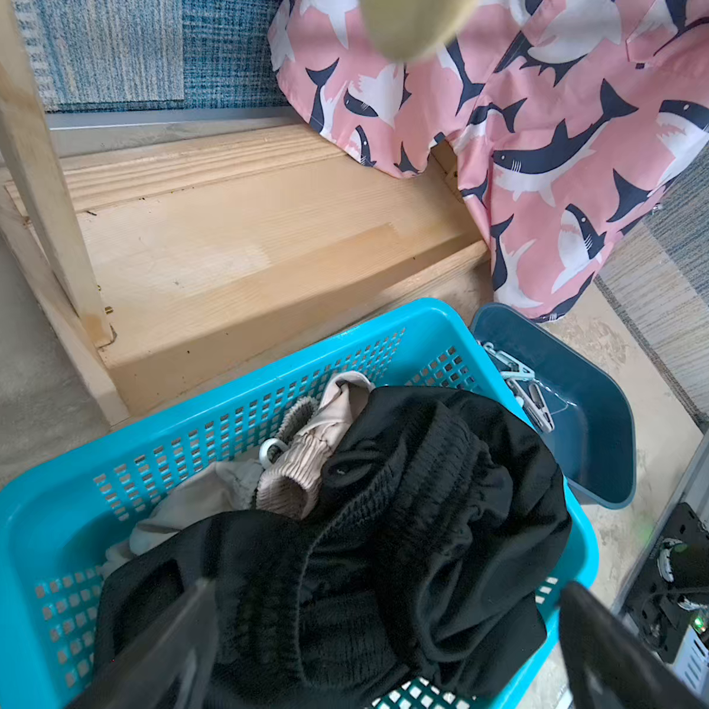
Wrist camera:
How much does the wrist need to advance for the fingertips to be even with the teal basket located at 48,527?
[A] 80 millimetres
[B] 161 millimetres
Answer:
[A] 80 millimetres
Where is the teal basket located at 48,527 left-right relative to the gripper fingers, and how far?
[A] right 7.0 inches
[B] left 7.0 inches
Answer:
[B] left 7.0 inches
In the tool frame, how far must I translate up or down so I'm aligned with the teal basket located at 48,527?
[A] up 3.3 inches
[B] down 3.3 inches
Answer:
[B] down 3.3 inches
